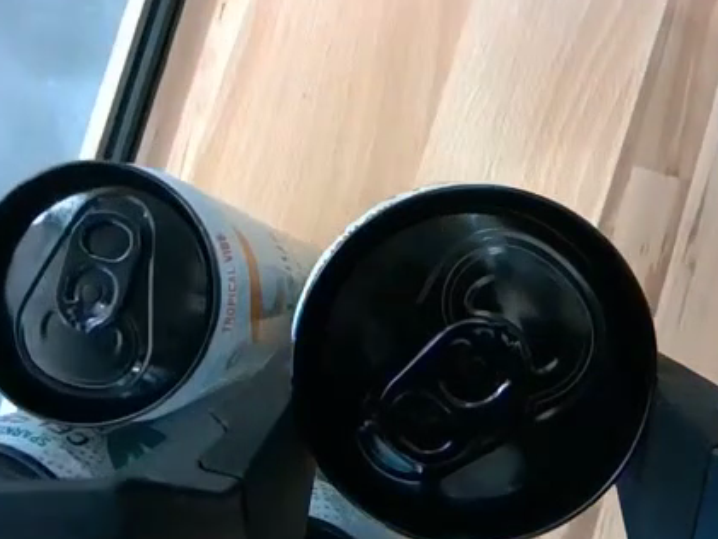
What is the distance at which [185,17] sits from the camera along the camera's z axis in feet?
1.442

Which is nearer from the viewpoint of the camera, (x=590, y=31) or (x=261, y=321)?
(x=261, y=321)

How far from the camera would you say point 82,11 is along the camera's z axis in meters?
1.344

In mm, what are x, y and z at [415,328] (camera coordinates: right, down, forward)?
(9, 9, 87)

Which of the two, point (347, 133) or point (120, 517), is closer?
point (120, 517)

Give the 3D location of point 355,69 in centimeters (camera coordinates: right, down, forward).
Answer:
(-0.1, -9.7, 27.0)

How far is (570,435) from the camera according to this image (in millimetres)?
87

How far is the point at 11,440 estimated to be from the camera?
11.3 cm

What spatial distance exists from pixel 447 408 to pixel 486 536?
0.021 meters

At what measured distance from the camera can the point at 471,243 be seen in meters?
0.089

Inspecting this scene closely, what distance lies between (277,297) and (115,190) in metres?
0.048

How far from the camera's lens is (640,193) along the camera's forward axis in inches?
15.48

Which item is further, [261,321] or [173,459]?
[261,321]

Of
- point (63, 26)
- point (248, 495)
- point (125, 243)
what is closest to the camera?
point (248, 495)

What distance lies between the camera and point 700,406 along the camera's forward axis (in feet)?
0.236

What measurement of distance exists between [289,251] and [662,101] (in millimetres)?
347

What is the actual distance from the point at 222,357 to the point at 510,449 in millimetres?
61

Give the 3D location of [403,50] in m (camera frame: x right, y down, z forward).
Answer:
(0.022, -0.106, 0.268)

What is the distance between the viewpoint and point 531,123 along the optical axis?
10.19 inches

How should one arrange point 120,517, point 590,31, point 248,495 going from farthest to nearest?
point 590,31 → point 248,495 → point 120,517

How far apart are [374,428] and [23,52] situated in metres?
1.596

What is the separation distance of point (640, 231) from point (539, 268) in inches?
13.90

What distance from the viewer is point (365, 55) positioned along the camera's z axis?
0.270 m
